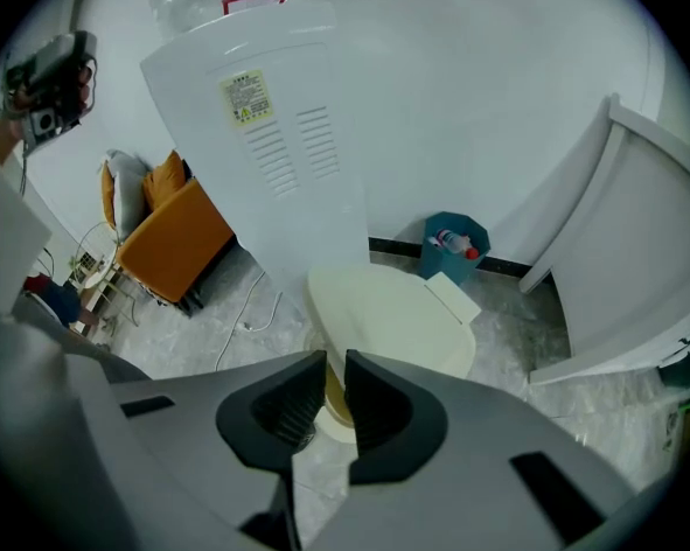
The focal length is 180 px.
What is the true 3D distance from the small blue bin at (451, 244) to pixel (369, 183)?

I get 34.6 centimeters.

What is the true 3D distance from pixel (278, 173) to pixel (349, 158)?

I get 13.2 centimeters.

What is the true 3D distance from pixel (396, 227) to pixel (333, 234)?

I get 39.5 centimeters.

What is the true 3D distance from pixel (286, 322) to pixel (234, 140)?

I get 71.8 centimeters.

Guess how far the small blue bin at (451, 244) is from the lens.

The depth is 51.2 centimeters.

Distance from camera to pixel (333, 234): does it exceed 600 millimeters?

No

